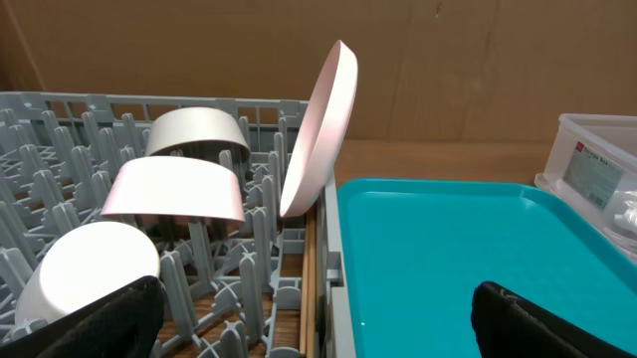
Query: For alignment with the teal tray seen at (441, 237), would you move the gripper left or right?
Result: right
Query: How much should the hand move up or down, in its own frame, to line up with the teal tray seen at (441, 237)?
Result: 6.0 inches down
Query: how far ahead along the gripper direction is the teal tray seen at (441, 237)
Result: 9.3 inches
